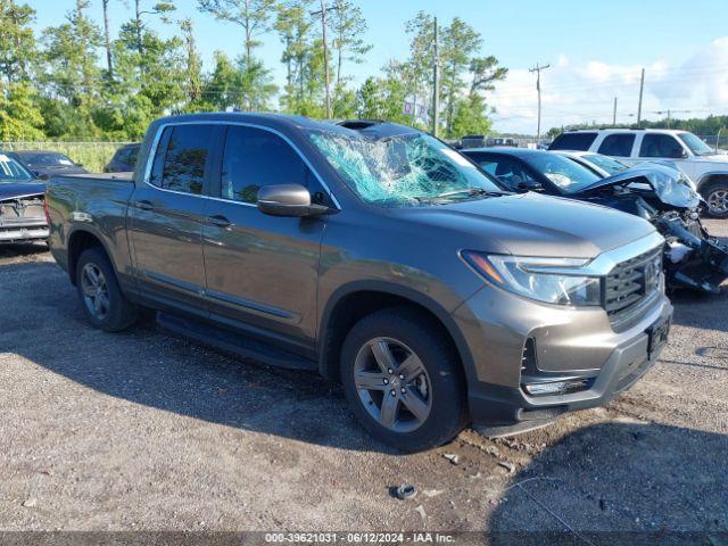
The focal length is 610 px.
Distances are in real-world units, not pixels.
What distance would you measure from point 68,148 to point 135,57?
9.79 m

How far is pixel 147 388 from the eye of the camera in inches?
172

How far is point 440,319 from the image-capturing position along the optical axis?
121 inches

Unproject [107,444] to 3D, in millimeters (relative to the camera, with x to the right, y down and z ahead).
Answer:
(-1513, 1010, 3584)

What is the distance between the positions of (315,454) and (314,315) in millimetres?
802

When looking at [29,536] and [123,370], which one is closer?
[29,536]

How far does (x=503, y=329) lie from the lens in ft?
9.41

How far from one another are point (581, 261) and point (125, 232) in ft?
12.0

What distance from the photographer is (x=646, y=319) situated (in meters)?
3.35

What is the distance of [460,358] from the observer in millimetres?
3156

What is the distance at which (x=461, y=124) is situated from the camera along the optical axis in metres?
43.3

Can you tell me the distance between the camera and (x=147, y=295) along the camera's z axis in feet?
16.4

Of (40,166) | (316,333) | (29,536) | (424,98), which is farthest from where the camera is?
(424,98)

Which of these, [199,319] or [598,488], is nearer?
[598,488]

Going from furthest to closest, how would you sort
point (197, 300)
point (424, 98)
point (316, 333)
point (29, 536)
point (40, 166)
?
point (424, 98) → point (40, 166) → point (197, 300) → point (316, 333) → point (29, 536)

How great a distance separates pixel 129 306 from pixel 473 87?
171ft

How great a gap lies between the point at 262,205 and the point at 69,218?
3036 mm

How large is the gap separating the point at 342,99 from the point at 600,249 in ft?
122

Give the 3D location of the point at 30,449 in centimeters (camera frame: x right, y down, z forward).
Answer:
(-194, 103, 352)

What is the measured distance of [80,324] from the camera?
5.91 metres

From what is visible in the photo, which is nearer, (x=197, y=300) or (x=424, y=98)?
(x=197, y=300)

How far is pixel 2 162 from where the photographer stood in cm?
995

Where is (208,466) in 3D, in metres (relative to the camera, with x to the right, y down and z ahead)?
(-0.85, 1.07, 3.34)
